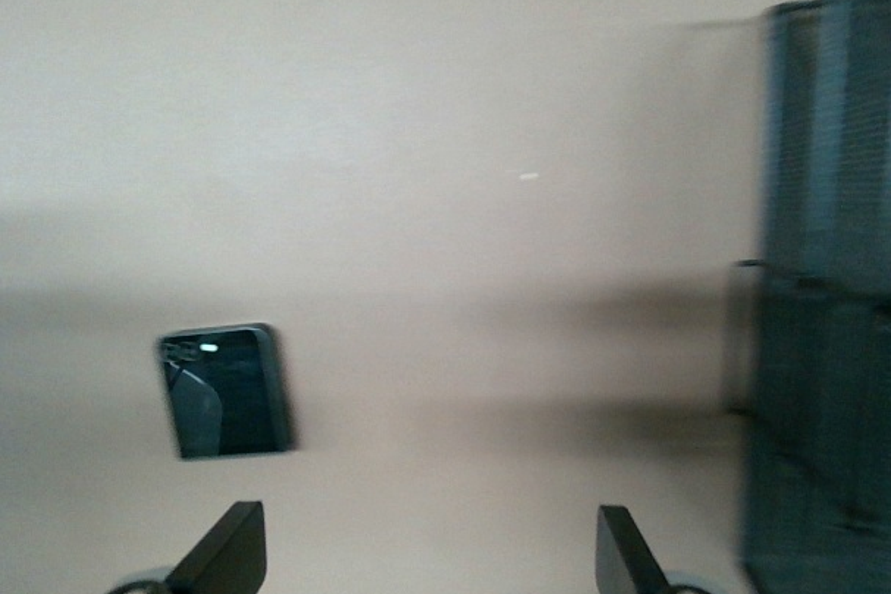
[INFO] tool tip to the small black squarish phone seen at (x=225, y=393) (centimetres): 24.0
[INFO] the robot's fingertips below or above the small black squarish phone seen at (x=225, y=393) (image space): below
